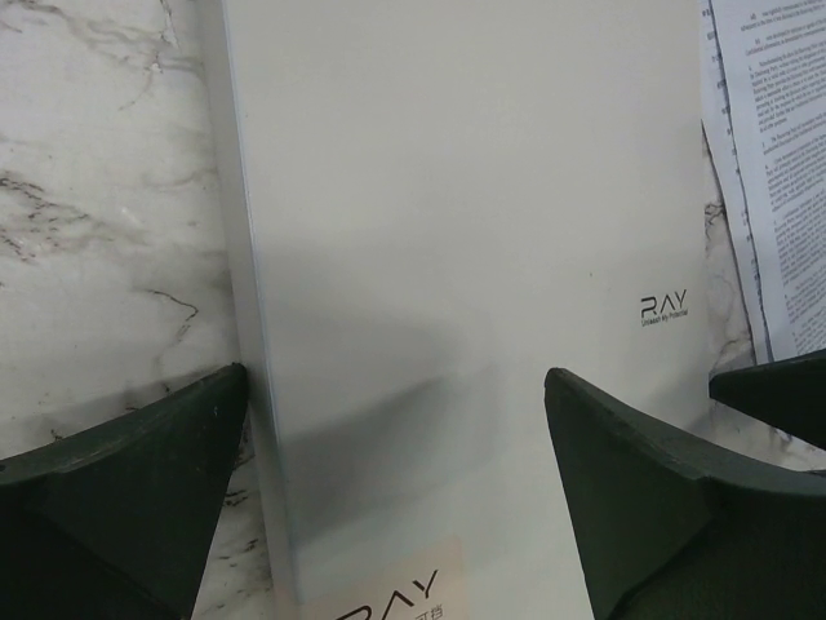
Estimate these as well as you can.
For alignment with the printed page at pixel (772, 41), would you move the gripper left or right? right
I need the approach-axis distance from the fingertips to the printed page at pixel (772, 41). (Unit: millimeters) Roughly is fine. 231
